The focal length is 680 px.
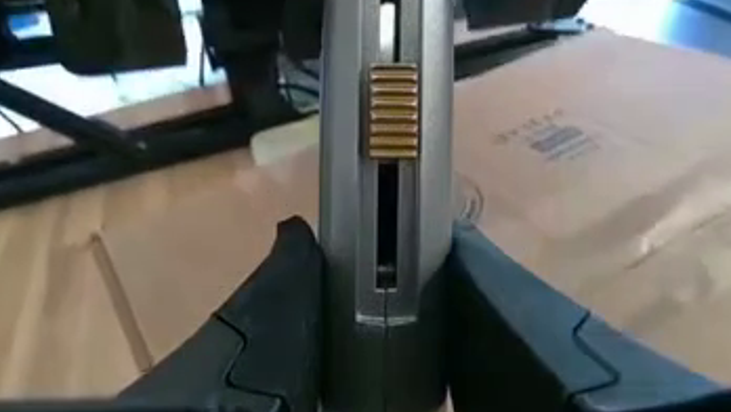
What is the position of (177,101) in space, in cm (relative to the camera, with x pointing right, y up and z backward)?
(-21.0, 11.6, -73.6)

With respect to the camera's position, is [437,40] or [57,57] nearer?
[437,40]

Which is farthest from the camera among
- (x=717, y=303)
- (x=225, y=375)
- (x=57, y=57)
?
(x=717, y=303)

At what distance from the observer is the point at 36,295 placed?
53.3 centimetres

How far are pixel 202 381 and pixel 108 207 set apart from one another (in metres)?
0.609

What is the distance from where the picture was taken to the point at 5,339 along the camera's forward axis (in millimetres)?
494

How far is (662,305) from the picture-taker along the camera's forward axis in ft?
0.698

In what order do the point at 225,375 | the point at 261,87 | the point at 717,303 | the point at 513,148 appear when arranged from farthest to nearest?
the point at 261,87 > the point at 513,148 > the point at 717,303 > the point at 225,375

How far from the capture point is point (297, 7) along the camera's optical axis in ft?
0.595

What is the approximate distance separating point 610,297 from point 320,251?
15.0cm

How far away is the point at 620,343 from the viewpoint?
0.071m

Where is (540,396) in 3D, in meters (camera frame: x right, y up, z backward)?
(0.016, -0.017, -0.066)

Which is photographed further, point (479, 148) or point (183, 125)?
point (183, 125)

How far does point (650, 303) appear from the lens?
0.703 ft

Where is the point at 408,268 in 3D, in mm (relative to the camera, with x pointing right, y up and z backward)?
(6, -8, -93)

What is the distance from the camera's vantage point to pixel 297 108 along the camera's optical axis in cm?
68.7

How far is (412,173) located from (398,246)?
10 millimetres

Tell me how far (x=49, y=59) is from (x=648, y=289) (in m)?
0.185

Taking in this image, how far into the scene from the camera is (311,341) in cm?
7.5

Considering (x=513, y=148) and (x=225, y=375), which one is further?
(x=513, y=148)

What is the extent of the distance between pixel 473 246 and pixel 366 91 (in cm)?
2.6

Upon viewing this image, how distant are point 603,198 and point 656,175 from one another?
0.081ft

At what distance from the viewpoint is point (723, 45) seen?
2316 mm
